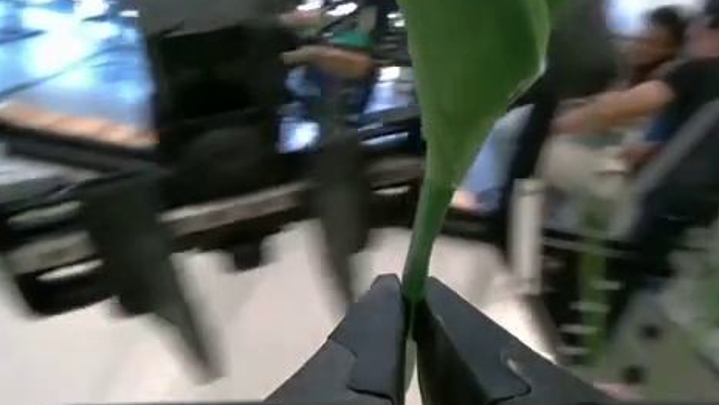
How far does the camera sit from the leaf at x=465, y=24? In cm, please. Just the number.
7.5

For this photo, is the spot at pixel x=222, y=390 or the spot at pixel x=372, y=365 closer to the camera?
spot at pixel x=372, y=365

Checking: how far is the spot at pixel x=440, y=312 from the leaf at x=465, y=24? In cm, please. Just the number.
4.6

